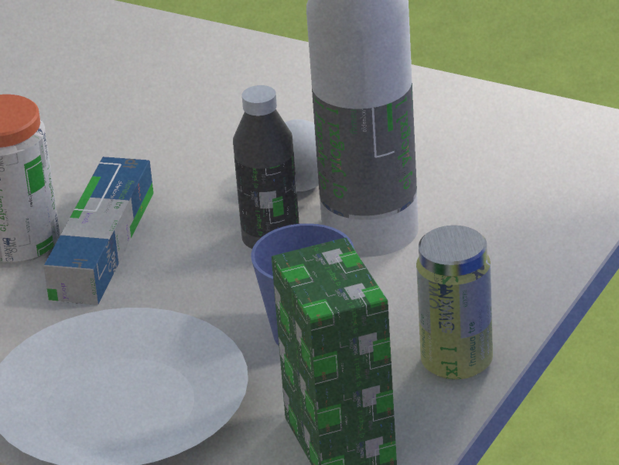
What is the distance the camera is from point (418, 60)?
165.81 inches

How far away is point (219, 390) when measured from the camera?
81.08 inches

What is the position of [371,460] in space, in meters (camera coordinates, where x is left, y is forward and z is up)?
(-0.049, 1.974, -0.181)

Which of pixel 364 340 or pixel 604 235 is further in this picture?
pixel 604 235

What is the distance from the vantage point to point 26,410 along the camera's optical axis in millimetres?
2059

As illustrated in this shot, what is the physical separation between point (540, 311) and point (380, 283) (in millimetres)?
147

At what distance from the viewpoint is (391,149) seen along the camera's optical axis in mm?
2171

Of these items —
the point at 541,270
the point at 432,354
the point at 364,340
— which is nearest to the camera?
the point at 364,340

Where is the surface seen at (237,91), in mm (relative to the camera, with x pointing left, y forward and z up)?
(71, 2480, 141)

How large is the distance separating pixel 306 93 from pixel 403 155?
30.4cm

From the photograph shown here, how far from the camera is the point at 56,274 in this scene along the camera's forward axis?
218.3 centimetres

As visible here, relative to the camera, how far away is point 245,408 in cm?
205.8

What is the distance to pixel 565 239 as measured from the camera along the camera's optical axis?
2232 millimetres

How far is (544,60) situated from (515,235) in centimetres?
197.9

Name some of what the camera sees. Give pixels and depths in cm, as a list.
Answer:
- plate (120, 387): 208.6 cm
- box (99, 231): 221.9 cm

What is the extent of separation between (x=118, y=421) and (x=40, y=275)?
9.34 inches

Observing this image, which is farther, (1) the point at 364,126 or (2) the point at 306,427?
(1) the point at 364,126

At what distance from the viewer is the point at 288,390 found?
2008mm
